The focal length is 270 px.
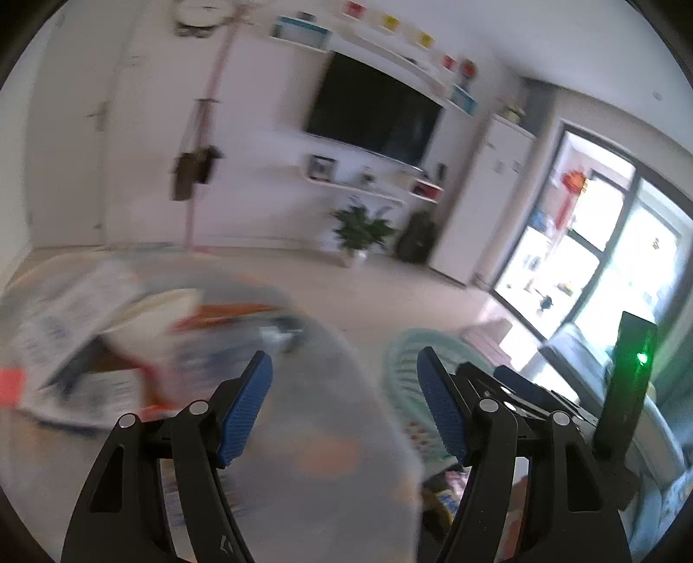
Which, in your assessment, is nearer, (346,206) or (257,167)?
(257,167)

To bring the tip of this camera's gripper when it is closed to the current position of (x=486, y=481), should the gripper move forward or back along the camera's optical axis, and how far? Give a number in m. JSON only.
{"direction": "back", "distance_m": 0.087}

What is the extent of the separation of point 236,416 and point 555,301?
3.697 metres

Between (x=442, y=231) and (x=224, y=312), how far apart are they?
2.411 meters

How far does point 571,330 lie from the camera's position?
1.486m

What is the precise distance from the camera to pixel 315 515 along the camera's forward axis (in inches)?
5.71

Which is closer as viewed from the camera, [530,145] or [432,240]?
[530,145]

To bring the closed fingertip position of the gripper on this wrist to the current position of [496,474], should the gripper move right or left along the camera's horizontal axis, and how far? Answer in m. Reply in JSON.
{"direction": "right", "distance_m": 0.037}

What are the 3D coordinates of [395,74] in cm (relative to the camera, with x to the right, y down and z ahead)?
(34.8, -151.6, 142.4)

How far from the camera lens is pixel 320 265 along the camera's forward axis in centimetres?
193.8

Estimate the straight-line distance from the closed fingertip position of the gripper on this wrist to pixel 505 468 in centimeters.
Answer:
9.4

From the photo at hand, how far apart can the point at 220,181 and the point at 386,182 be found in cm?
125.3

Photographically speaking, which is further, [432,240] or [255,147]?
[432,240]

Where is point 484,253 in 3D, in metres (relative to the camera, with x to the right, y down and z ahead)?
(1.320, -0.320, 2.299)

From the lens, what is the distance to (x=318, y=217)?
1939 millimetres

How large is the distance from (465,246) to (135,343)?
2.523m

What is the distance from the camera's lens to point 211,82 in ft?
3.070

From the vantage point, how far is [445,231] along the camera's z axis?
2304mm

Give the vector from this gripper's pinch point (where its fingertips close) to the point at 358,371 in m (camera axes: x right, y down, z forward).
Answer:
(0.014, 0.062, 0.164)

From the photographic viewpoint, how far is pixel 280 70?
117.1 cm

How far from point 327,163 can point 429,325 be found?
1.317 meters

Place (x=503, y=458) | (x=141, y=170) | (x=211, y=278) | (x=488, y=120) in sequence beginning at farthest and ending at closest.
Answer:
(x=488, y=120)
(x=141, y=170)
(x=211, y=278)
(x=503, y=458)

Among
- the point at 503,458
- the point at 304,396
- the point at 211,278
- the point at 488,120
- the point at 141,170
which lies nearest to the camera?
the point at 503,458

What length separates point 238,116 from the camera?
1.260 m

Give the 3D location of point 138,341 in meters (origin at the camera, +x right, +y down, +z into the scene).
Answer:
(-0.161, 0.042, 0.156)

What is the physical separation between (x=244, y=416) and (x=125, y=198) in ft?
6.222

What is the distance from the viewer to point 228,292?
32.0 centimetres
